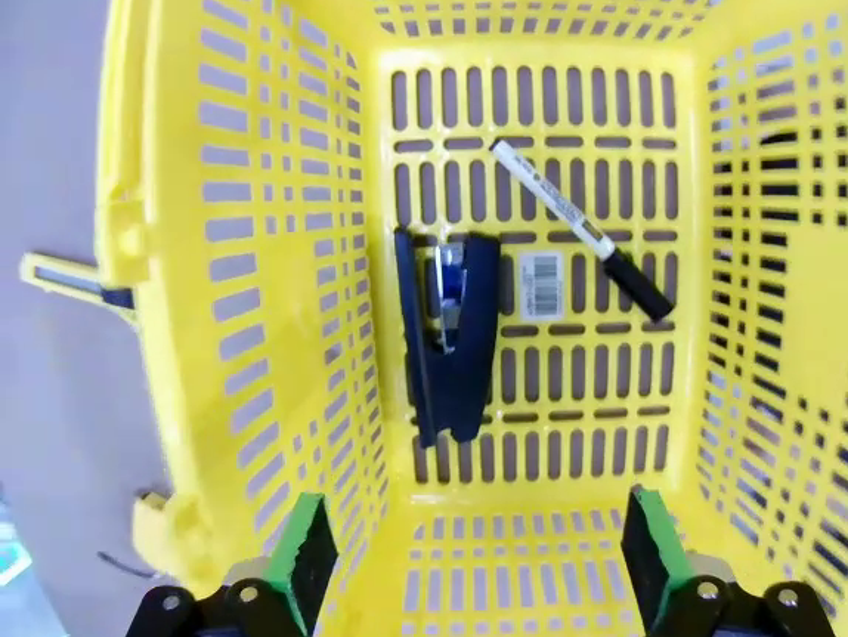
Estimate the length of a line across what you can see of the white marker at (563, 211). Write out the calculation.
True size ≈ 13.3 cm
Edges: (496, 144), (666, 314)
Size in pixels = √((666 − 496)² + (314 − 144)²) = 240 px
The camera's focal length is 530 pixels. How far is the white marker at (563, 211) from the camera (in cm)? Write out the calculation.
Depth = focal length × true size / size in pixels = 530 × 13.3 / 240 = 29.4 cm
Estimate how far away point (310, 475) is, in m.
0.205
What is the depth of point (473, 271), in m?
0.275
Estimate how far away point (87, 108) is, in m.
0.273
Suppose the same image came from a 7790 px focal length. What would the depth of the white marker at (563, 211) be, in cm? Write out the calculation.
Depth = focal length × true size / size in pixels = 7790 × 13.3 / 240 = 431.7 cm
